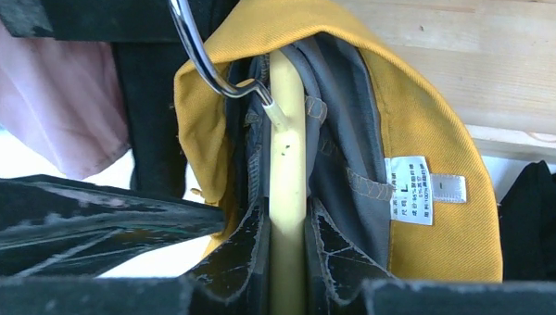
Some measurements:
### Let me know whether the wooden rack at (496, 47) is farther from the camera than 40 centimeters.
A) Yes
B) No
A)

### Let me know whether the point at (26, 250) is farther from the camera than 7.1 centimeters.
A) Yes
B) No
A)

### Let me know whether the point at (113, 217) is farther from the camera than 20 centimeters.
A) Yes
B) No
B)

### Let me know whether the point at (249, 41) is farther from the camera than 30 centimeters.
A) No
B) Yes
A)

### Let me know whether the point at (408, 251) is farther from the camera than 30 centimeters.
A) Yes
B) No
B)

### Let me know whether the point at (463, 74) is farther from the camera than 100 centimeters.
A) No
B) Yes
A)

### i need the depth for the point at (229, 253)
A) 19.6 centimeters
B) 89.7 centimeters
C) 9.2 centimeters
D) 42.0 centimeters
C)

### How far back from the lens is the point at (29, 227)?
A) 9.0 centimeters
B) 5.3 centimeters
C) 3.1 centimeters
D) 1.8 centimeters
A)

